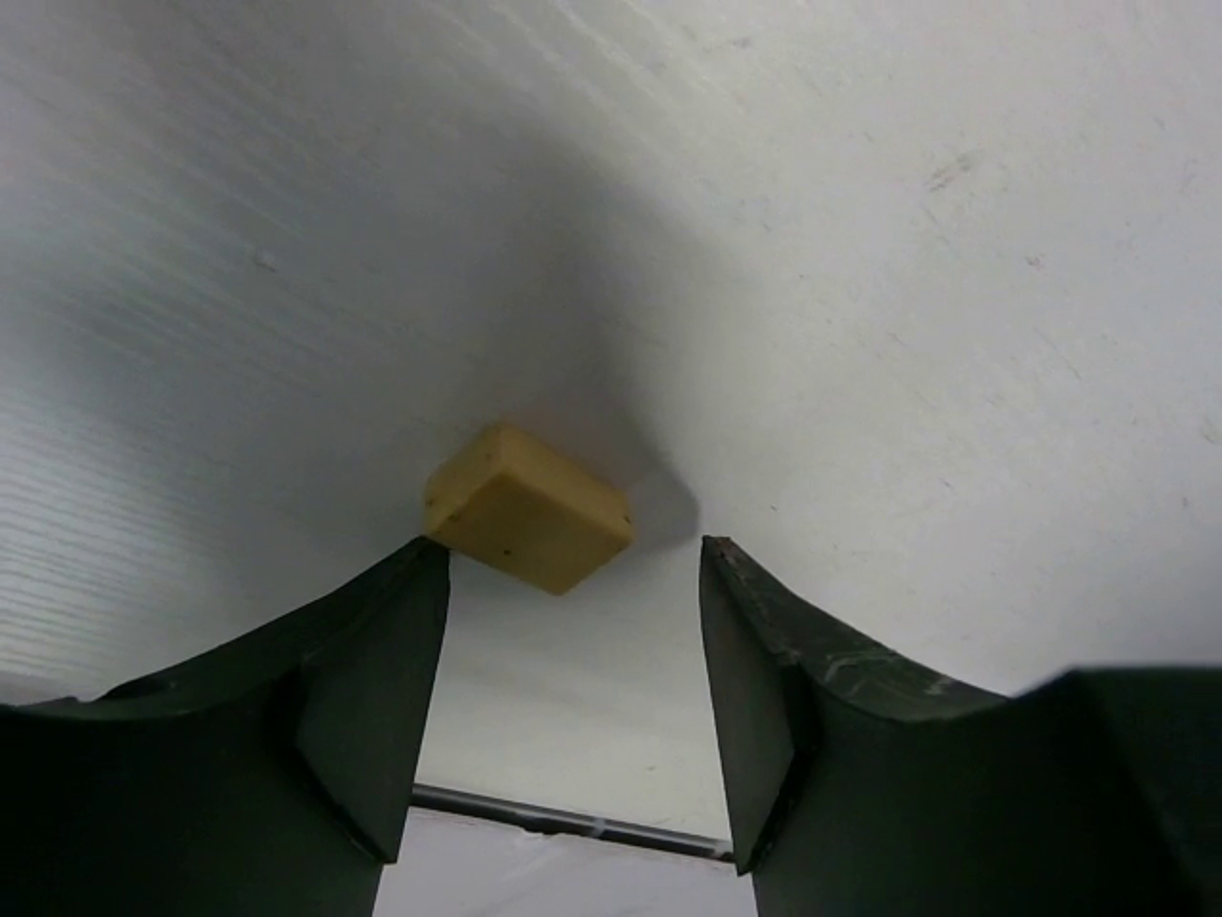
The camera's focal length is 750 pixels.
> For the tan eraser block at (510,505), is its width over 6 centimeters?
nope
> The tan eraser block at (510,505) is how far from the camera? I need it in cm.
12.6 centimeters
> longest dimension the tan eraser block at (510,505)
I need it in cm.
3.5 centimeters
